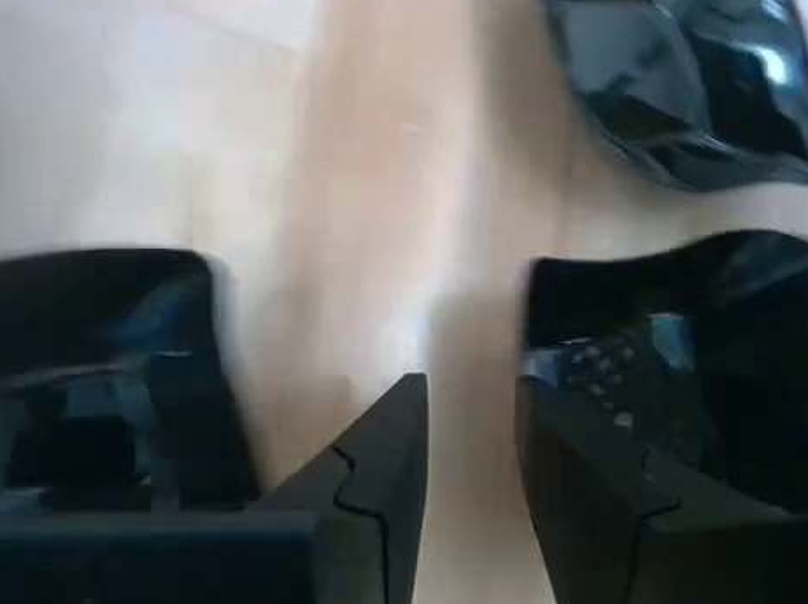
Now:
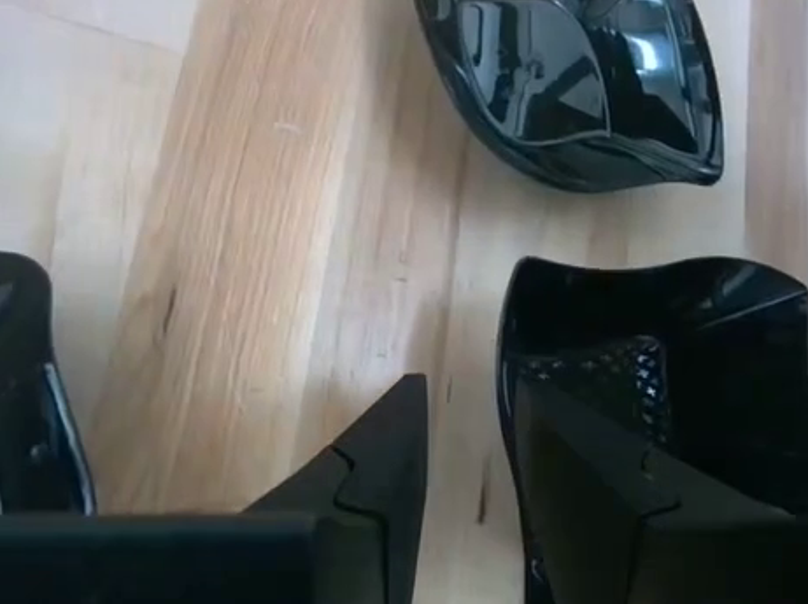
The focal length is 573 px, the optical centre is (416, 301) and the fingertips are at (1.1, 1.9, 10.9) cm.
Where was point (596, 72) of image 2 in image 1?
[697, 79]
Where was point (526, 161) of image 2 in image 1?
[629, 161]
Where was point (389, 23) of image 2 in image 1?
[503, 26]
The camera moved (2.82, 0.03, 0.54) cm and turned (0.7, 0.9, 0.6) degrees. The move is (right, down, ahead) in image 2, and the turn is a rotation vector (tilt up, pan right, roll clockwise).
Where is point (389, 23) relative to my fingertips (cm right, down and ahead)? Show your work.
In image 1: (503, 26)
Lens distortion: small
Corrected for the turn = (503, 26) rotated by (-0.7, -0.9, -0.6) degrees = (491, 34)
Parallax in x = 491 - 389 = 102 px
Pixels from centre = 491 - 416 = 75 px
Depth = (focal length * move right - pixels from centre * move ahead) / parallax = (573 * 2.82 - 75 * 0.54) / 102 = (1615.86 - 40.5) / 102 = 1575.36 / 102 = 15.4 cm
Right of the camera = (x - centre x) * depth / focal length = (389 - 416) * 15.4 / 573 = -0.7 cm
Down from the camera = (y - centre y) * depth / focal length = (23 - 301) * 15.4 / 573 = -7.5 cm
Offset = (right, down, depth) - fingertips = (-0.7, -7.5, 15.4) - (1.1, 1.9, 10.9) = (-1.8, -9.4, 4.5) cm
If I closed now, would that point be between the fingertips? no
